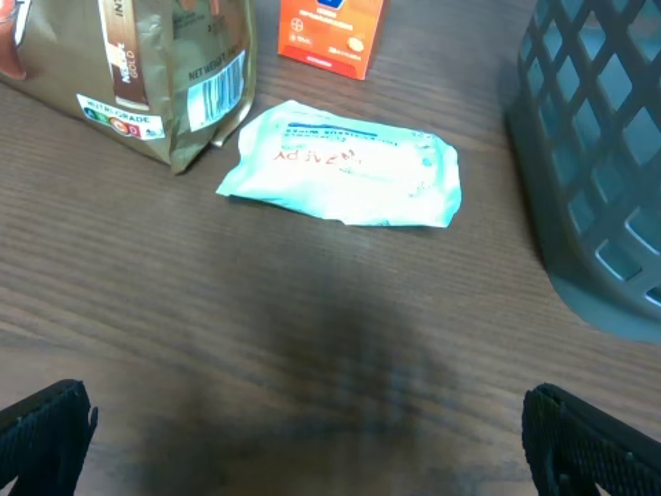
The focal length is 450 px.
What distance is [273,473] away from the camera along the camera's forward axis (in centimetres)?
17.5

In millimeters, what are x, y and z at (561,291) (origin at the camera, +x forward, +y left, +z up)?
(244, -122, -23)

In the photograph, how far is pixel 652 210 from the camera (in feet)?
0.560

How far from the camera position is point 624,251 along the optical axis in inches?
7.56

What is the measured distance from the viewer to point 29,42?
208 millimetres

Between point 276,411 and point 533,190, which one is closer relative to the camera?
point 276,411

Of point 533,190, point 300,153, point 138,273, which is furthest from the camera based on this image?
point 533,190

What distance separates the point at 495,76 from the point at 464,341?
0.235 meters

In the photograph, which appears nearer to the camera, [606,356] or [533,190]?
[606,356]

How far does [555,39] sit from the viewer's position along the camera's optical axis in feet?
0.831

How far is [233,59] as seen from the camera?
235 millimetres

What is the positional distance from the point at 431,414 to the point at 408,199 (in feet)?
0.347

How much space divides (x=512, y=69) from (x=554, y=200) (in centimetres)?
18.6

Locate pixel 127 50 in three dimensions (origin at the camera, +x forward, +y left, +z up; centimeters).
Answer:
(19.1, 9.0, 8.7)

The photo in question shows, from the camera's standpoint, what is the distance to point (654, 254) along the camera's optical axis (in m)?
0.177

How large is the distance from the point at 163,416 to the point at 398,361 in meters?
0.106

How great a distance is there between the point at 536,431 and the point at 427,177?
166 millimetres

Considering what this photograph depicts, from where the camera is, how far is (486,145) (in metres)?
0.309

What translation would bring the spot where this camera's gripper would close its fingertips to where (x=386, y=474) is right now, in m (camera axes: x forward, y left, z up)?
(0.087, -0.029, -0.058)

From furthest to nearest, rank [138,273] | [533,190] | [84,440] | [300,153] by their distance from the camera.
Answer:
[533,190], [300,153], [138,273], [84,440]

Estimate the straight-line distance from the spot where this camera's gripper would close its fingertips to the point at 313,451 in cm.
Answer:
10.0

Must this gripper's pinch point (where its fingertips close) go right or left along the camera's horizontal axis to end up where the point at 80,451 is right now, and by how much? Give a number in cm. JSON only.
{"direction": "left", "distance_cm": 4.7}

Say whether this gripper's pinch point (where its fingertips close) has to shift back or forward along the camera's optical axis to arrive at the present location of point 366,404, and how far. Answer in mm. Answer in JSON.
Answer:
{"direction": "forward", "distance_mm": 101}

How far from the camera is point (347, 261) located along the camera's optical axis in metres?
0.238

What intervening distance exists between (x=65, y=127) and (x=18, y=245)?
3.38 inches

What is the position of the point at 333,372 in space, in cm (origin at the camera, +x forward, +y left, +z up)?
(20.2, -0.1, -5.6)
